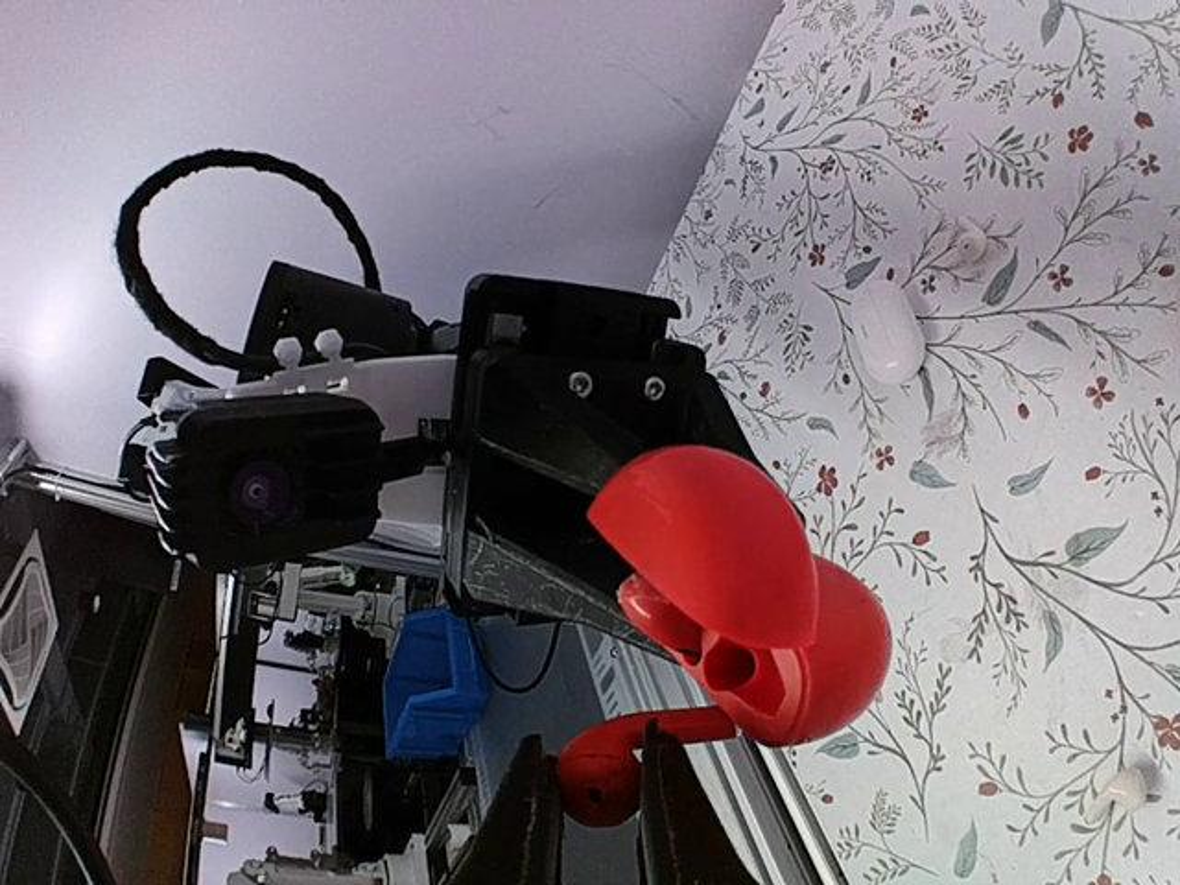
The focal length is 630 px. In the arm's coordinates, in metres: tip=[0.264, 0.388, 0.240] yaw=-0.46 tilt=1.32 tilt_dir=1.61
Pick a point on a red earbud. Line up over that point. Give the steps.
Red earbud: at (596, 766)
Where the gripper would land: (1100, 698)
Gap right in the picture ≈ 0.008 m, after correcting for the viewing angle (in raw pixels, the point is left of the landing spot)
Gap up in the picture ≈ -0.001 m
Picture right, in the arm's axes = (cos(yaw), sin(yaw)) = (cos(-0.46), sin(-0.46)) = (0.896, -0.444)
Picture up, in the arm's axes = (-sin(yaw), cos(yaw)) = (0.444, 0.896)
Move = gap right * picture right + gap up * picture up = 0.008 * (0.896, -0.444) + (-0.001) * (0.444, 0.896) = (0.007, -0.004) m
Goal = tip + move = (0.264, 0.388) + (0.007, -0.004) = (0.271, 0.384) m
Length of the move = sqrt(0.007^2 + (-0.004)^2) = 0.008 m
Lined up before the move (within 0.02 m)? 0.008 < 0.02, so yes
